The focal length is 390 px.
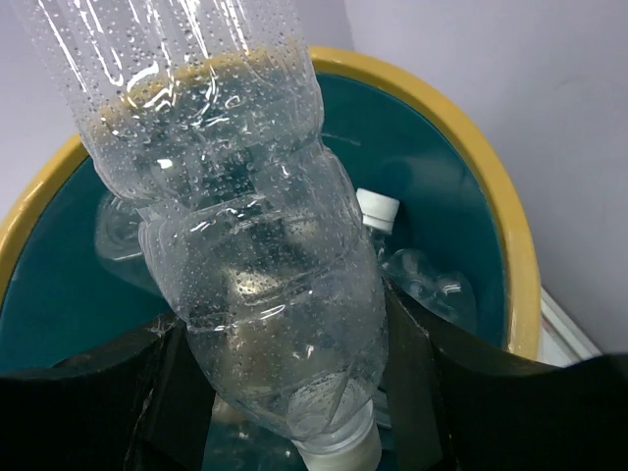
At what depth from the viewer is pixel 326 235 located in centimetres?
10.8

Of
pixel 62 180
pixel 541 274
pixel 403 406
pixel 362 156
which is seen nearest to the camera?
pixel 403 406

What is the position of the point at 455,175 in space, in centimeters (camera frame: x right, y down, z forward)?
(6.7, -3.0, 18.5)

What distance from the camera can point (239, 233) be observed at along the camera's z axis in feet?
0.330

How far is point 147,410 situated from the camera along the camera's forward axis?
0.247 feet

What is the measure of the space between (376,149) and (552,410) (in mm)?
212

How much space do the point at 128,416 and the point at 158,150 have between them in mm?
61

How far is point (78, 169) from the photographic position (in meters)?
0.205

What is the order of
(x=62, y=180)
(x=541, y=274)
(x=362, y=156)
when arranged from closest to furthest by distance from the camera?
(x=62, y=180), (x=362, y=156), (x=541, y=274)

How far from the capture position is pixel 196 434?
103 mm

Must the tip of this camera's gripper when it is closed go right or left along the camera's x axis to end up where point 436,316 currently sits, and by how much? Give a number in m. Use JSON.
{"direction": "right", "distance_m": 0.037}

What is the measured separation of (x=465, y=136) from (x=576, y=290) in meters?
0.274

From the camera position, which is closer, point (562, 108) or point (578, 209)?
point (562, 108)

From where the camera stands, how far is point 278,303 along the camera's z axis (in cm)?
10.4

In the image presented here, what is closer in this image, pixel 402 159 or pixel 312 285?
pixel 312 285

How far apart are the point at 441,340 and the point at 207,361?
0.062m

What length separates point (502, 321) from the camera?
0.141 m

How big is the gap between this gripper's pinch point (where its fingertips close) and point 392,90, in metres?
0.111

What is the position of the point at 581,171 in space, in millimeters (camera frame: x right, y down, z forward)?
(191, -48, 276)

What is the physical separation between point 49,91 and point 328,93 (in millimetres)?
347

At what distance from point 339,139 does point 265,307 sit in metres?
0.169

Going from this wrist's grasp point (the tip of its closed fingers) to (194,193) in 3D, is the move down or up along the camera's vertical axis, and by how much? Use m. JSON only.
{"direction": "up", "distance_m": 0.031}

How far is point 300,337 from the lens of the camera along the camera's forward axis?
106 millimetres

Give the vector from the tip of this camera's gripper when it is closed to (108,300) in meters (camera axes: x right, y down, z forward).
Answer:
(-0.121, 0.019, 0.084)

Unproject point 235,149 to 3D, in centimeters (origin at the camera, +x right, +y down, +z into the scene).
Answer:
(-2.0, -2.2, 9.8)

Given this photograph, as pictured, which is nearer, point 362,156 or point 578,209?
point 362,156

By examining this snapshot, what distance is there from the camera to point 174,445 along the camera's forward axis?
88 millimetres
